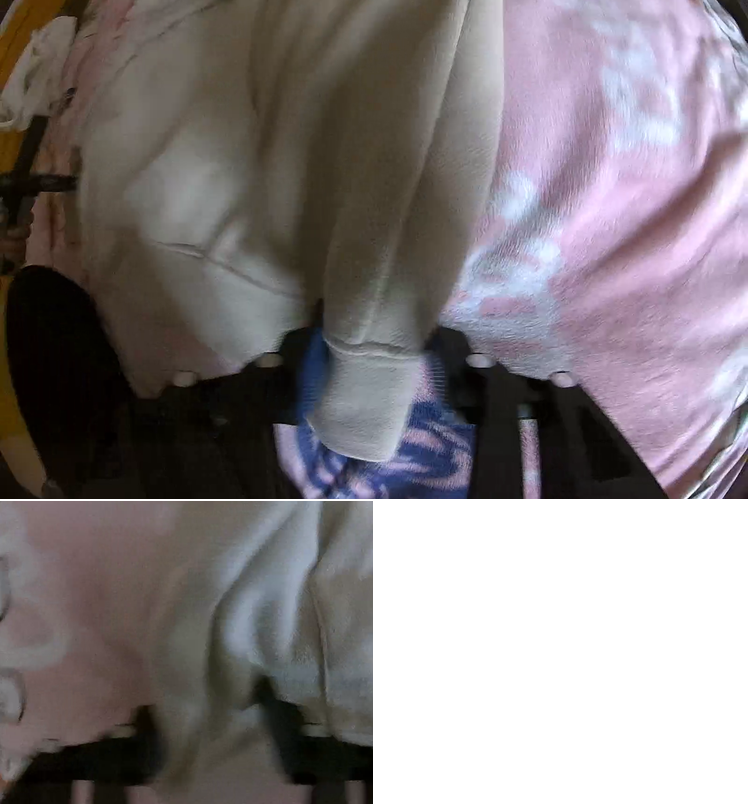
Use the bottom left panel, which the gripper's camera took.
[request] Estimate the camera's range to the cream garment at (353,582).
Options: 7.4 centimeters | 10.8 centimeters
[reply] 10.8 centimeters
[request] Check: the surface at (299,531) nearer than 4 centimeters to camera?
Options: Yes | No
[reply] No
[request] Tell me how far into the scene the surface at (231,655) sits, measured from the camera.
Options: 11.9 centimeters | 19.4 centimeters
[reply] 11.9 centimeters
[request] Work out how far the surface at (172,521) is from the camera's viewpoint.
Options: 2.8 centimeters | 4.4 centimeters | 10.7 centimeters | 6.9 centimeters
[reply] 10.7 centimeters
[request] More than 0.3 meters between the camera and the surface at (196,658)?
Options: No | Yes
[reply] No
